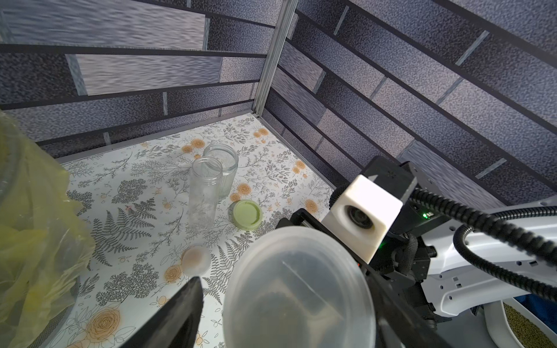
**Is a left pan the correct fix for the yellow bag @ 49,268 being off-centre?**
yes

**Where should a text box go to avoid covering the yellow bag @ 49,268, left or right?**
right

